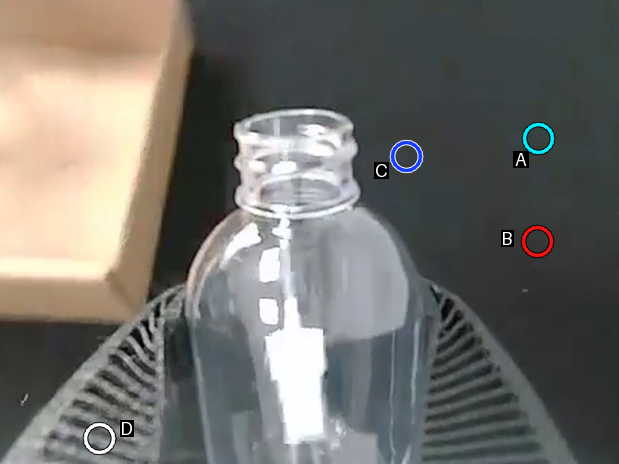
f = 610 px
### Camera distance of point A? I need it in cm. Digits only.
29.2

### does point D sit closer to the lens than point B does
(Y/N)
Y

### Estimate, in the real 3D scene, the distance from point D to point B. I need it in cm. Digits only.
21.6

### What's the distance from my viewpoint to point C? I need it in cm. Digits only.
29.1

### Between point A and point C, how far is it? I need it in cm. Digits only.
6.4

